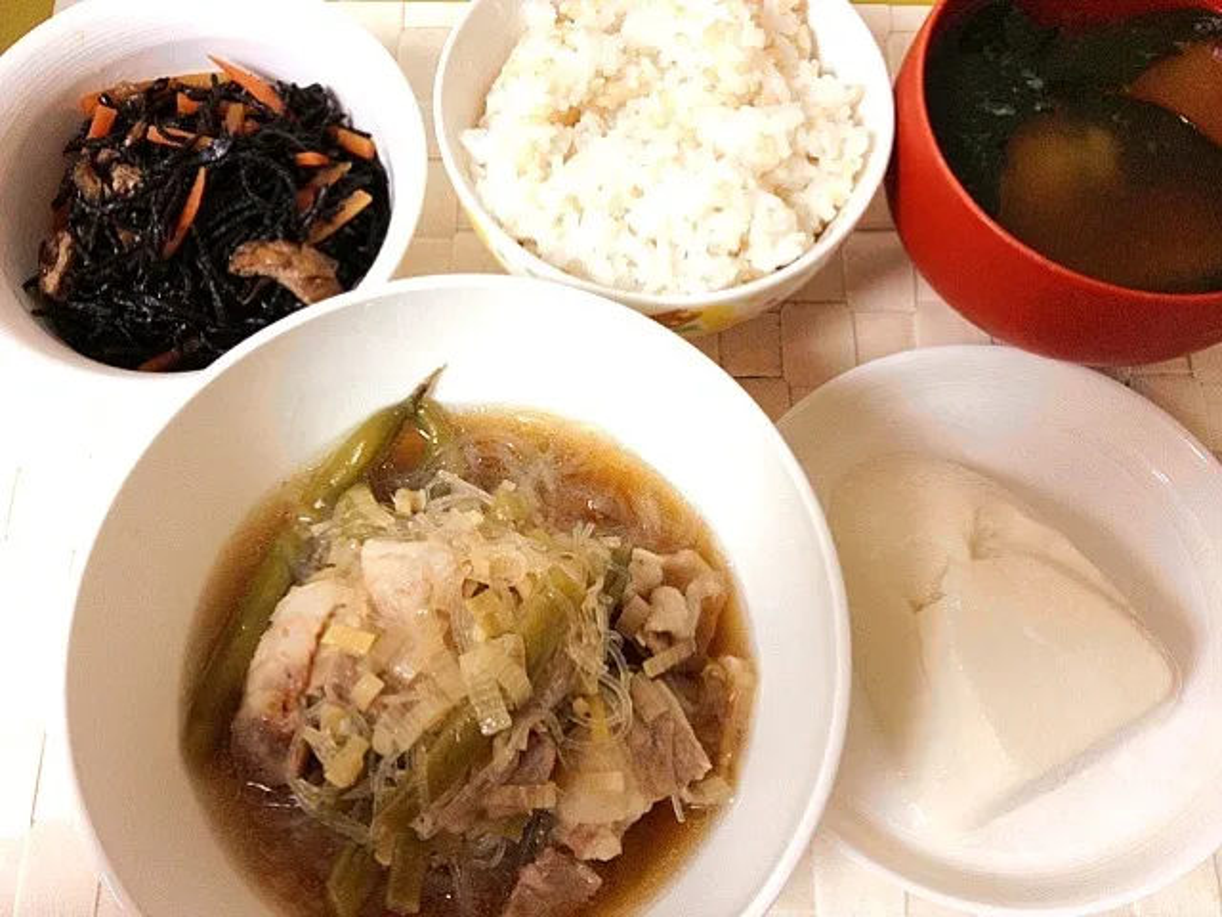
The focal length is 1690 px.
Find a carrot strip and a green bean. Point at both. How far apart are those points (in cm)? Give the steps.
Carrot strip: pixel (188, 213), depth: about 43.3 cm
Green bean: pixel (281, 570), depth: about 40.1 cm
Offset in the image plane: about 9.4 cm
Depth offset = 43.3 - 40.1 = 3.2 cm
Total distance = sqrt(offset in the image plane^2 + depth offset^2) = sqrt(9.4^2 + 3.2^2) = 9.9 cm
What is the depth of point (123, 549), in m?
0.370
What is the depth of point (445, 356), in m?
0.413
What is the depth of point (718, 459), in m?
0.402
